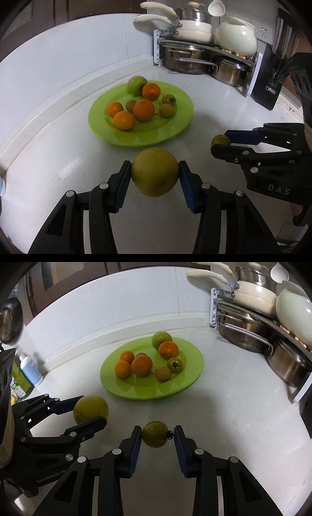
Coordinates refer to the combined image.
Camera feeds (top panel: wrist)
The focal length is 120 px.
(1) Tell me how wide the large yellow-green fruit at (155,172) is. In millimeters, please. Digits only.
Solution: 46
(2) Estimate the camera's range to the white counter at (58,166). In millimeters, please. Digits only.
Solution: 162
